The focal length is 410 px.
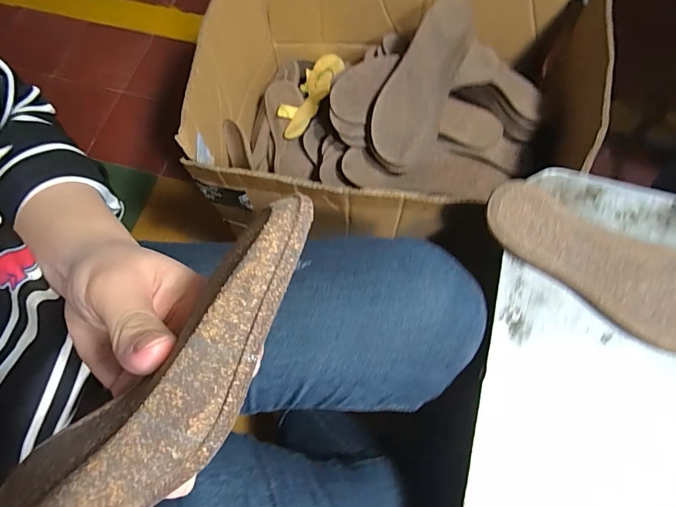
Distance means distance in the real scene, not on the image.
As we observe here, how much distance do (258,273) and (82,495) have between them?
8.1 centimetres

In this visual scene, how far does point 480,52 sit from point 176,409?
0.697 meters

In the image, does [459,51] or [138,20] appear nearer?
[459,51]

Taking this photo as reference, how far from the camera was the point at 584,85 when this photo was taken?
74.8 cm

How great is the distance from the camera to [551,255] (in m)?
0.384

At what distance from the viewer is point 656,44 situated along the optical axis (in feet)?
3.151

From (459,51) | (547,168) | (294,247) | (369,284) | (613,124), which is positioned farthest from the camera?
(613,124)

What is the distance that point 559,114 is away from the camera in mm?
795

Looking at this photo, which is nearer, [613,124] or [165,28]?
[613,124]

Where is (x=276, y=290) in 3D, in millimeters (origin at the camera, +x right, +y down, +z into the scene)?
(-17, 11, 114)

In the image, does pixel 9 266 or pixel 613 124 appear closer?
pixel 9 266

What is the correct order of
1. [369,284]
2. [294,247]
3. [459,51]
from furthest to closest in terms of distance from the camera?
1. [459,51]
2. [369,284]
3. [294,247]

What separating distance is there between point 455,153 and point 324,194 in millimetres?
257

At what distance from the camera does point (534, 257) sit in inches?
15.30

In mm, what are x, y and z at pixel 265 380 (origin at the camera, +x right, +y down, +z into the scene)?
(-59, 103, 323)

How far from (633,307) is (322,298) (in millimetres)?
270

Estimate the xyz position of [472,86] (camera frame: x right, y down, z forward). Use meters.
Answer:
(0.200, -0.248, 0.650)

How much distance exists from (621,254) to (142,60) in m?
1.199

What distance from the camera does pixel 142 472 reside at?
110mm

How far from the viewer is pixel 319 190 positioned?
47.3 centimetres

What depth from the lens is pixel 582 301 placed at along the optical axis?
1.247 ft

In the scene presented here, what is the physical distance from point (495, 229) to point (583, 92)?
0.528 m

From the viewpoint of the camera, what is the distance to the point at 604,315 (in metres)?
0.373
